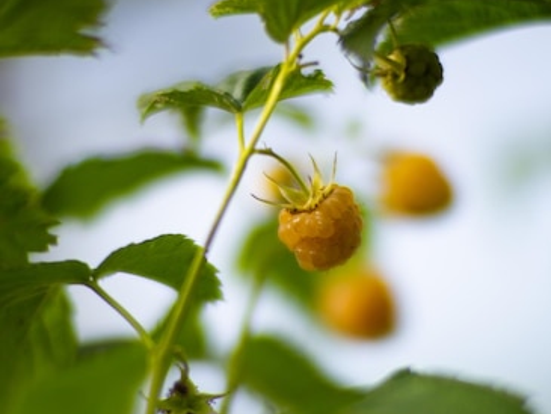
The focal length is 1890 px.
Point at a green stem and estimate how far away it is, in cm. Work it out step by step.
Location: (123, 313)
Edges: (86, 283), (153, 345)
Span in the image = √((153 - 86)² + (345 - 283)²) = 91 px
True span ≈ 1.9 cm
Depth = focal length · true span / span in the image = 1890 · 1.9 / 91 = 39.5 cm
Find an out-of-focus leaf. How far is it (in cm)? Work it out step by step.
Location: (116, 179)
Edges: (43, 200), (215, 159)
Span in the image = √((215 - 43)² + (200 - 159)²) = 177 px
True span ≈ 4.7 cm
Depth = focal length · true span / span in the image = 1890 · 4.7 / 177 = 50.2 cm
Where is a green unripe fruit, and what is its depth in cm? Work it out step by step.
Location: (411, 73)
Edges: (378, 76), (443, 70)
Span in the image = √((443 - 378)² + (76 - 70)²) = 65 px
True span ≈ 1.3 cm
Depth = focal length · true span / span in the image = 1890 · 1.3 / 65 = 37.8 cm
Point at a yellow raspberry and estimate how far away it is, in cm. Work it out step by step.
Location: (322, 228)
Edges: (293, 253), (355, 201)
Span in the image = √((355 - 293)² + (253 - 201)²) = 81 px
True span ≈ 1.7 cm
Depth = focal length · true span / span in the image = 1890 · 1.7 / 81 = 39.7 cm
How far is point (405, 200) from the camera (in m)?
0.617
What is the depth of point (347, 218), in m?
0.393
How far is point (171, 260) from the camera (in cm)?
39.4
